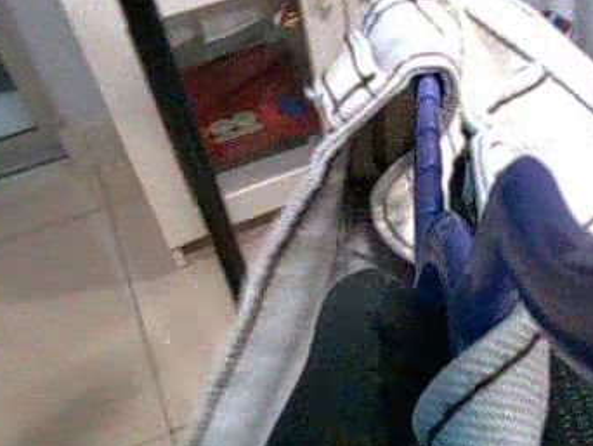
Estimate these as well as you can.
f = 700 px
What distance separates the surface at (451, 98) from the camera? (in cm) 11.0 centimetres
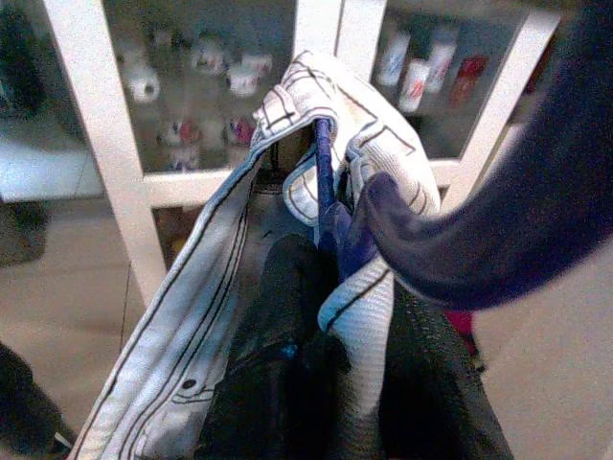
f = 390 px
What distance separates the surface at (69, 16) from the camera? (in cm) 45.5 centimetres
